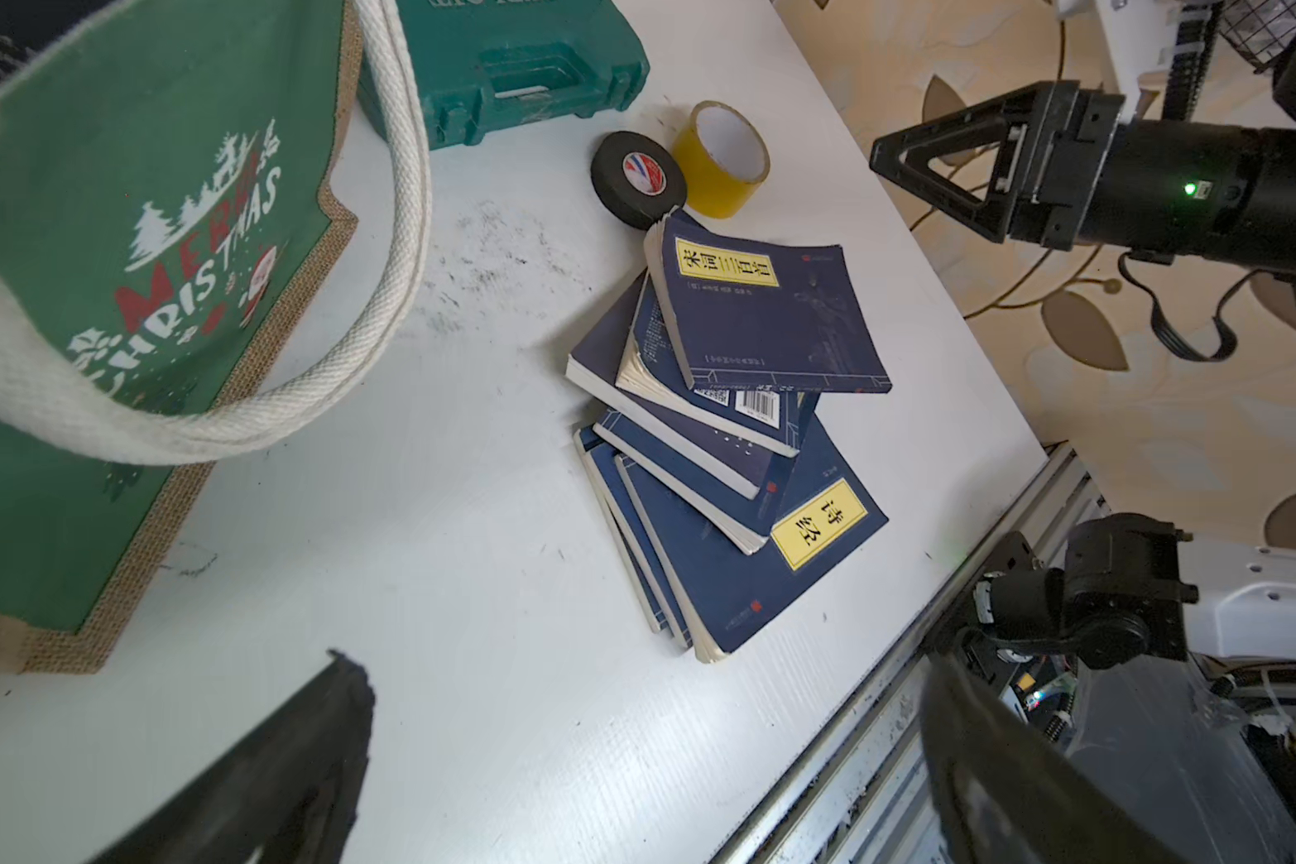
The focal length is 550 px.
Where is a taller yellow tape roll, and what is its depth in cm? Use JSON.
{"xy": [723, 158], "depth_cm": 49.7}
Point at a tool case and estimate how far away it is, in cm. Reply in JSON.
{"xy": [525, 44], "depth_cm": 42.6}
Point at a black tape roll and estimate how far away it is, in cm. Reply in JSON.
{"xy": [640, 185], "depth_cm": 47.5}
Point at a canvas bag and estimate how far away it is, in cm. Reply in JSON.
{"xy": [105, 227], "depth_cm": 13.5}
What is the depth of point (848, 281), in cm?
47.3
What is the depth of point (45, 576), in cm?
20.4
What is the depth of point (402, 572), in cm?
29.7
